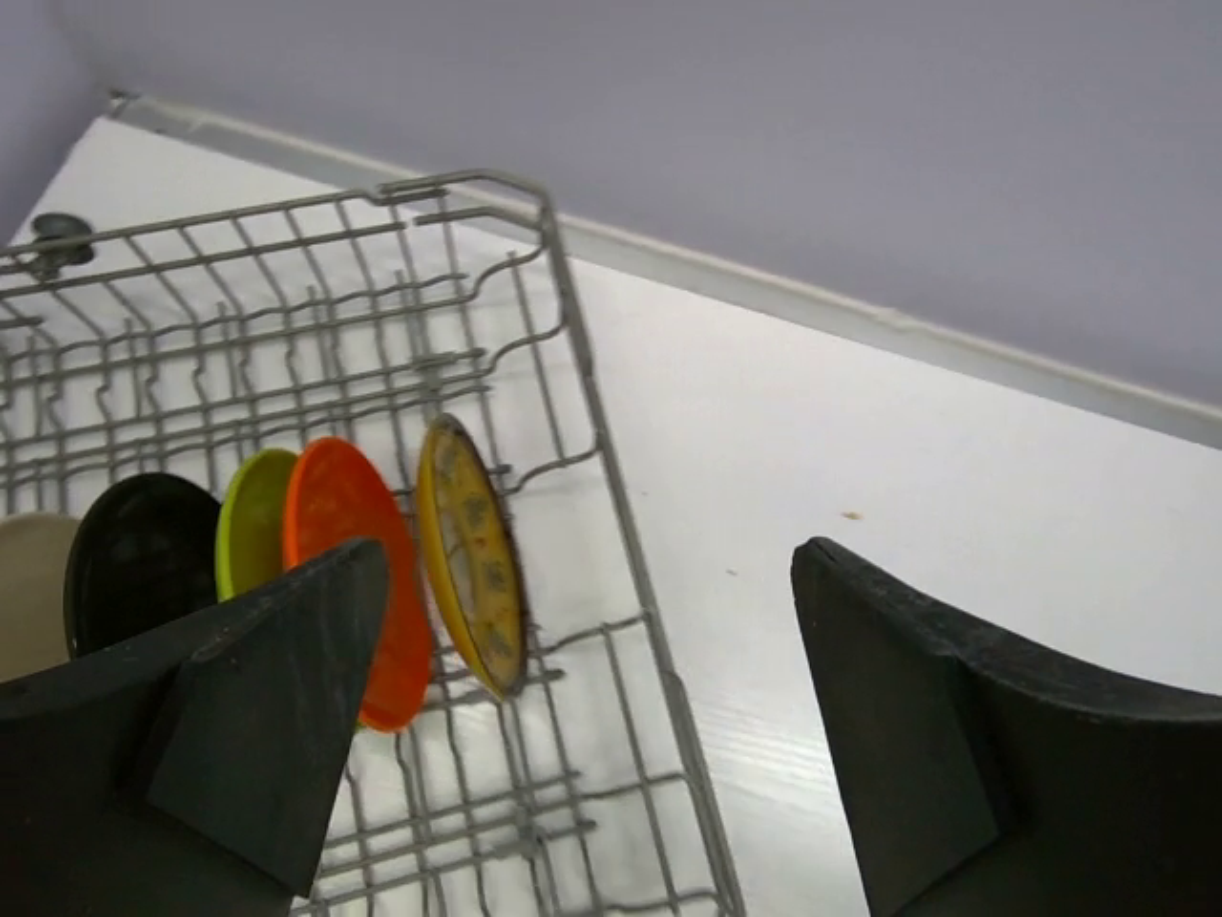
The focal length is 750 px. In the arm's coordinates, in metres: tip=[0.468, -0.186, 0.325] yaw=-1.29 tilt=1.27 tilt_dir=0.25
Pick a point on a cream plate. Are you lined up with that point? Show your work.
Cream plate: pixel (25, 583)
Spot straight below the gripper: (554, 690)
Error right in the image ≈ -0.247 m
Error up in the image ≈ 0.038 m
Image right, in the arm's axes = (cos(yaw), sin(yaw)) = (cos(-1.29), sin(-1.29)) = (0.277, -0.961)
Image up, in the arm's axes = (-sin(yaw), cos(yaw)) = (0.961, 0.277)
Move = error right × image right + error up × image up = -0.247 × (0.277, -0.961) + 0.038 × (0.961, 0.277) = (-0.032, 0.248) m
Goal = tip + move = (0.468, -0.186) + (-0.032, 0.248) = (0.436, 0.062) m
Length of the move = √((-0.032)² + 0.248²) = 0.250 m
Lined up (within 0.02 m)? 0.250 ≥ 0.02, so no
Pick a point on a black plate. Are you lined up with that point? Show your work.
Black plate: pixel (138, 558)
Spot straight below the gripper: (554, 690)
Error right in the image ≈ -0.192 m
Error up in the image ≈ 0.047 m
Image right, in the arm's axes = (cos(yaw), sin(yaw)) = (cos(-1.29), sin(-1.29)) = (0.277, -0.961)
Image up, in the arm's axes = (-sin(yaw), cos(yaw)) = (0.961, 0.277)
Move = error right × image right + error up × image up = -0.192 × (0.277, -0.961) + 0.047 × (0.961, 0.277) = (-0.008, 0.198) m
Goal = tip + move = (0.468, -0.186) + (-0.008, 0.198) = (0.460, 0.012) m
Length of the move = √((-0.008)² + 0.198²) = 0.198 m
Lined up (within 0.02 m)? 0.198 ≥ 0.02, so no
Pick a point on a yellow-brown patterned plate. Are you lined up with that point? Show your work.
Yellow-brown patterned plate: pixel (474, 556)
Spot straight below the gripper: (554, 690)
Error right in the image ≈ -0.043 m
Error up in the image ≈ 0.059 m
Image right, in the arm's axes = (cos(yaw), sin(yaw)) = (cos(-1.29), sin(-1.29)) = (0.277, -0.961)
Image up, in the arm's axes = (-sin(yaw), cos(yaw)) = (0.961, 0.277)
Move = error right × image right + error up × image up = -0.043 × (0.277, -0.961) + 0.059 × (0.961, 0.277) = (0.045, 0.058) m
Goal = tip + move = (0.468, -0.186) + (0.045, 0.058) = (0.513, -0.128) m
Length of the move = √(0.045² + 0.058²) = 0.073 m
Lined up (within 0.02 m)? 0.073 ≥ 0.02, so no
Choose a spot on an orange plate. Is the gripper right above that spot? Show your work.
Orange plate: pixel (346, 490)
Spot straight below the gripper: (554, 690)
Error right in the image ≈ -0.109 m
Error up in the image ≈ 0.089 m
Image right, in the arm's axes = (cos(yaw), sin(yaw)) = (cos(-1.29), sin(-1.29)) = (0.277, -0.961)
Image up, in the arm's axes = (-sin(yaw), cos(yaw)) = (0.961, 0.277)
Move = error right × image right + error up × image up = -0.109 × (0.277, -0.961) + 0.089 × (0.961, 0.277) = (0.055, 0.129) m
Goal = tip + move = (0.468, -0.186) + (0.055, 0.129) = (0.523, -0.057) m
Length of the move = √(0.055² + 0.129²) = 0.140 m
Lined up (within 0.02 m)? 0.140 ≥ 0.02, so no
